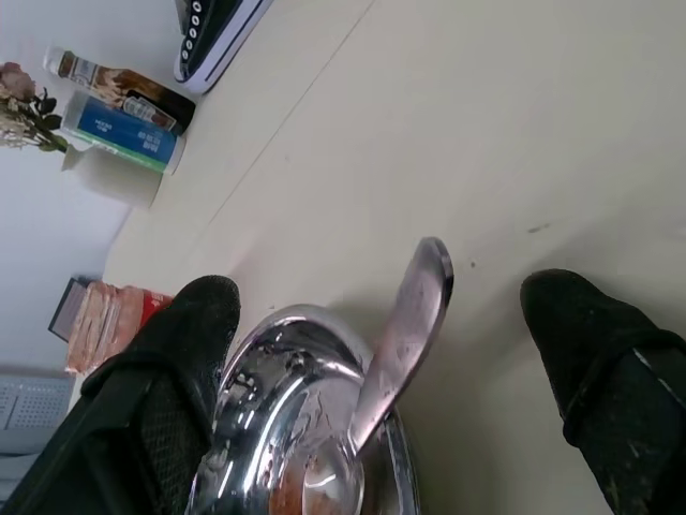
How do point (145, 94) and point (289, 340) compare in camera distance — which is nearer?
point (289, 340)

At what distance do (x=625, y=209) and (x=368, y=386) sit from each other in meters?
0.074

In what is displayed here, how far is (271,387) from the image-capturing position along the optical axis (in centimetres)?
17.5

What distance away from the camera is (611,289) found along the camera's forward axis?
0.090 metres

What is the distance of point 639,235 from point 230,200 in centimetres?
30.5

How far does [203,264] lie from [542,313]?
317mm

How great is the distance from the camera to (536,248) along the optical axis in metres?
0.114

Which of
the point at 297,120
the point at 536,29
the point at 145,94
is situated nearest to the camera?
the point at 536,29

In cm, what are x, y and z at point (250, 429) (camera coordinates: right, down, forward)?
(-3.6, 7.1, 17.5)

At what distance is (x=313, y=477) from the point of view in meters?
0.145

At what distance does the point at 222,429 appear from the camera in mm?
173

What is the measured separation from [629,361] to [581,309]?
0.014 meters

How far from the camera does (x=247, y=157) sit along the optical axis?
1.157 ft

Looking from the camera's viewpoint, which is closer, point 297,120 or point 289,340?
point 289,340

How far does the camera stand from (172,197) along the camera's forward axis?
0.567m

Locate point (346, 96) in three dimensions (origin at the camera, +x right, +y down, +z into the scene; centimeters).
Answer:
(0.5, -9.3, 24.1)

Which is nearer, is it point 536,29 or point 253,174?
point 536,29

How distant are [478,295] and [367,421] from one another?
0.053 m

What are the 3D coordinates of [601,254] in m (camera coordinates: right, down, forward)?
(0.063, -0.001, 0.101)

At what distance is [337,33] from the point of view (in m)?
0.280

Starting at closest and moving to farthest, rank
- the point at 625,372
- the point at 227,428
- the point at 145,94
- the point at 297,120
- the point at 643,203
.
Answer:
the point at 625,372
the point at 643,203
the point at 227,428
the point at 297,120
the point at 145,94

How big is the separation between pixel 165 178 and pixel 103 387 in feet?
2.141

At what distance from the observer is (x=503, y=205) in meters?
0.128
